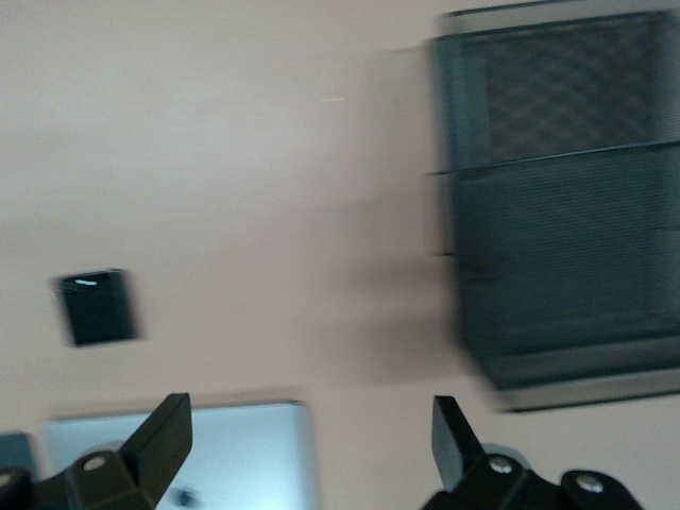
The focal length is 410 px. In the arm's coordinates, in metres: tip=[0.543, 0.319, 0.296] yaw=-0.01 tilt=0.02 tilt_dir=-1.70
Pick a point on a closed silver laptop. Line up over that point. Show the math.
Closed silver laptop: pixel (247, 457)
Going straight down, the gripper lands at: (331, 273)
Offset right in the picture ~ -0.105 m
Offset up in the picture ~ -0.224 m
Picture right, in the arm's axes = (cos(yaw), sin(yaw)) = (cos(-0.01), sin(-0.01)) = (1.000, -0.010)
Picture up, in the arm's axes = (-sin(yaw), cos(yaw)) = (0.010, 1.000)
Move = offset right * picture right + offset up * picture up = -0.105 * (1.000, -0.010) + (-0.224) * (0.010, 1.000) = (-0.107, -0.223) m
Target = tip + move = (0.543, 0.319) + (-0.107, -0.223) = (0.436, 0.096) m
Distance to move = sqrt((-0.107)**2 + (-0.223)**2) = 0.247 m
Lined up to begin with (within 0.02 m)? 0.247 >= 0.02, so no
